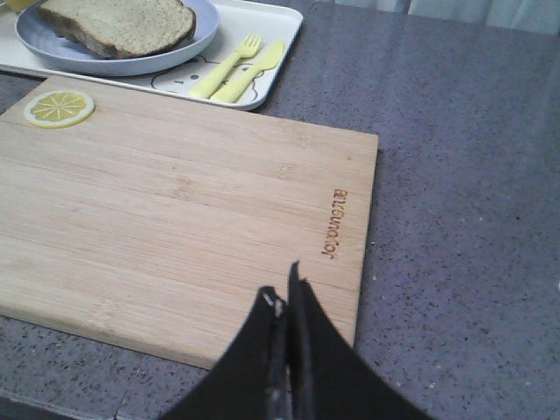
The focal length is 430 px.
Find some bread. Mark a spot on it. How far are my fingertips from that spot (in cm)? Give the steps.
Where the fingertips would meet: pixel (288, 318), depth ≈ 11.7 cm
Bread: pixel (114, 28), depth ≈ 45.2 cm
Ahead = object depth - fingertip depth = 45.2 - 11.7 = 33.5 cm
Right of the fingertips ≈ -17.2 cm
Down from the fingertips ≈ -21.0 cm
Straight-line distance = sqrt(ahead^2 + right^2 + down^2) = sqrt(33.5^2 + (-17.2)^2 + (-21.0)^2) = 43.1 cm
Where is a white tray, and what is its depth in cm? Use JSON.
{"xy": [276, 22], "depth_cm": 60.5}
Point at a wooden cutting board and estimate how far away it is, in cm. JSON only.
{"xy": [150, 213], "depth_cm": 31.3}
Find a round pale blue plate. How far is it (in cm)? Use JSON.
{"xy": [63, 54], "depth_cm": 48.9}
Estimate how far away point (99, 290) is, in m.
0.266
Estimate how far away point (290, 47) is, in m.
0.542
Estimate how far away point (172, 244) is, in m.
0.294
